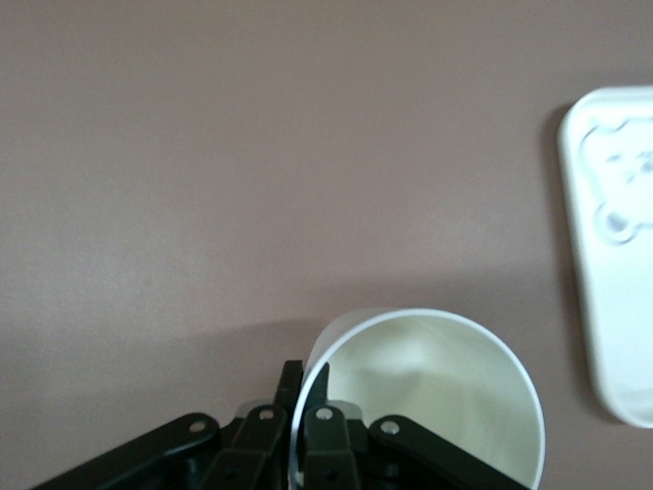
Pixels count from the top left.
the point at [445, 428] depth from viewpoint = 18 centimetres.
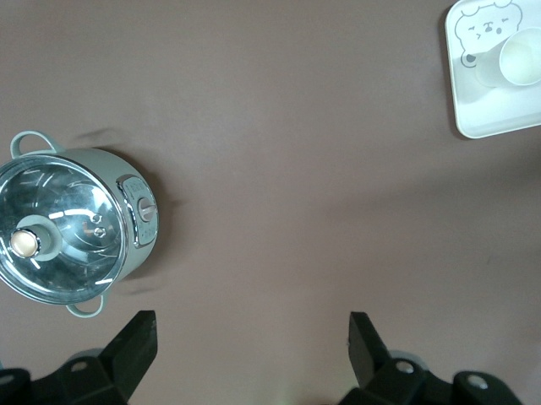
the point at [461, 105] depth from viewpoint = 55 centimetres.
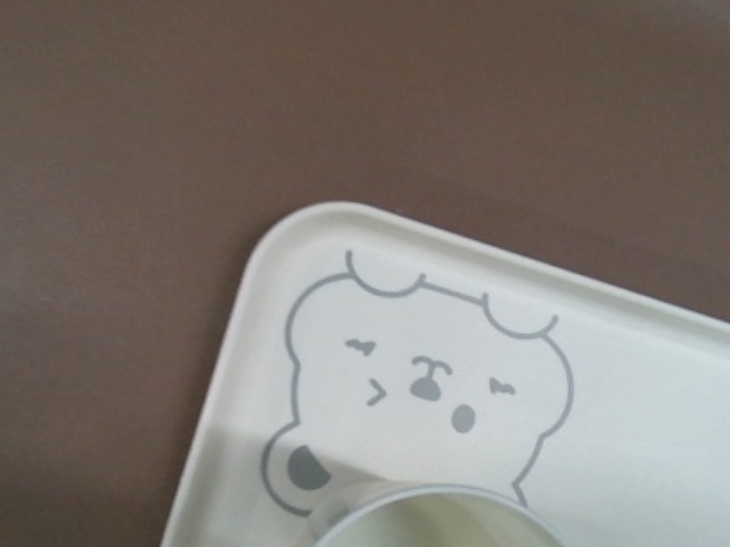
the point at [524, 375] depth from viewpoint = 24 centimetres.
